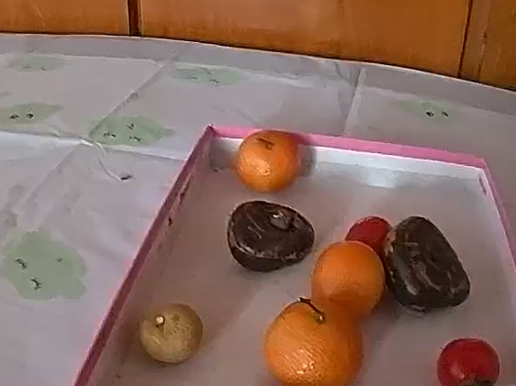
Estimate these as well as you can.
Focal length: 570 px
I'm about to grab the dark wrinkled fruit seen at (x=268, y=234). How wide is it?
4.5 centimetres.
